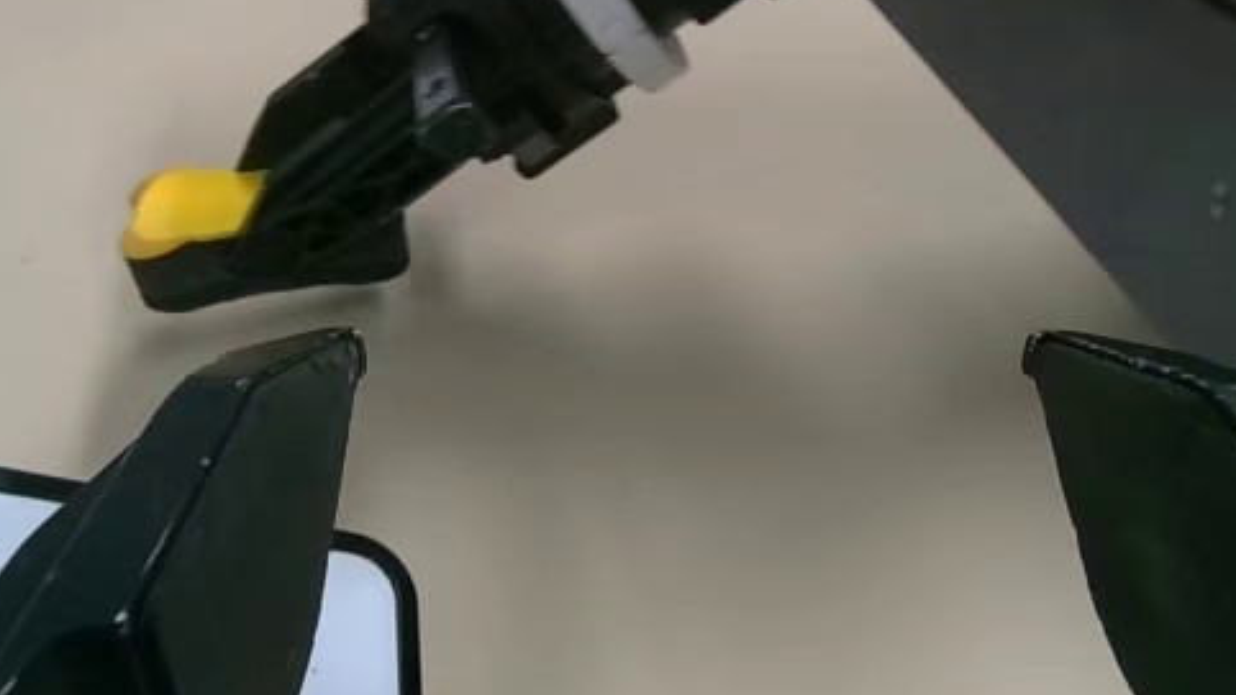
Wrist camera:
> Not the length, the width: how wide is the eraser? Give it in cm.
2.0 centimeters
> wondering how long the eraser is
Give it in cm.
3.4 centimeters
